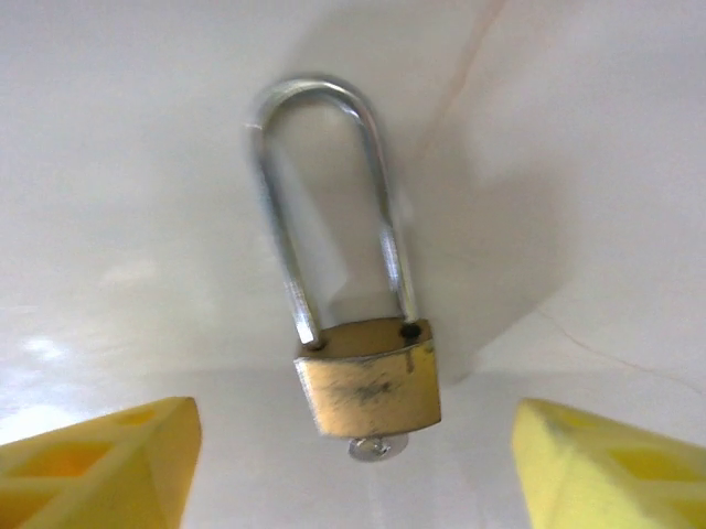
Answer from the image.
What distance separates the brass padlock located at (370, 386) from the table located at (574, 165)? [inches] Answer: I get 2.4 inches.
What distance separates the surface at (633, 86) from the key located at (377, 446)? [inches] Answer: I get 3.8 inches.
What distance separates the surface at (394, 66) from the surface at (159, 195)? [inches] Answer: I get 1.9 inches.
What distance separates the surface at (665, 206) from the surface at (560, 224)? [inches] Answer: I get 0.8 inches.
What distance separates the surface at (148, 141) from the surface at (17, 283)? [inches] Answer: I get 1.8 inches.
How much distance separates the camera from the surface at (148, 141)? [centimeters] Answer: Roughly 7.7 centimeters.
